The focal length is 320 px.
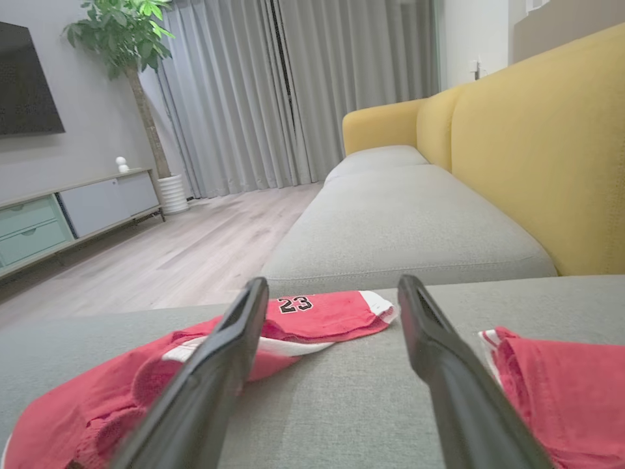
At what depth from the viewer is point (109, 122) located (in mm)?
2990

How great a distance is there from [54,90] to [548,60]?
10.341 feet

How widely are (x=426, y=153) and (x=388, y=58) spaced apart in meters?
1.751

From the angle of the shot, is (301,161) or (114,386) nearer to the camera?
(114,386)

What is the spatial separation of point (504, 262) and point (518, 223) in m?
0.247

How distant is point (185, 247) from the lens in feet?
6.945

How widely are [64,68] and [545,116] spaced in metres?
3.306

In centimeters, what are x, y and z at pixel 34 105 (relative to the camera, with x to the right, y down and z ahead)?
(-188.0, -87.1, 225.8)

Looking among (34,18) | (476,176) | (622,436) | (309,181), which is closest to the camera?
(622,436)

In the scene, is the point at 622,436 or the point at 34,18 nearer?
the point at 622,436

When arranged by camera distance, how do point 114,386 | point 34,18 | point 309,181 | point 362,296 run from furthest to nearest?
point 309,181
point 34,18
point 362,296
point 114,386

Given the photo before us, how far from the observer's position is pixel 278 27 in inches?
132.64

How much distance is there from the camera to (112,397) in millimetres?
224

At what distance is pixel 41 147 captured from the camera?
236.3 cm

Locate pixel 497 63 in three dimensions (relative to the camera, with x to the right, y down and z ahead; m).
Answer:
(0.933, -0.862, 1.614)

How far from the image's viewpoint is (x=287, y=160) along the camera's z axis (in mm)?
3763

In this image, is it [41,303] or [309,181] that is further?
[309,181]

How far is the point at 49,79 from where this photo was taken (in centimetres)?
248.7

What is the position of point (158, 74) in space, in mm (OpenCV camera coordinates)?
(-1672, -1736, 3675)

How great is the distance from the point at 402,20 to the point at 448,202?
312.3 cm

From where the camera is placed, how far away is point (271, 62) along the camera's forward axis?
3483 millimetres

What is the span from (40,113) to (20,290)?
4.061ft

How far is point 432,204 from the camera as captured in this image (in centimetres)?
78.5
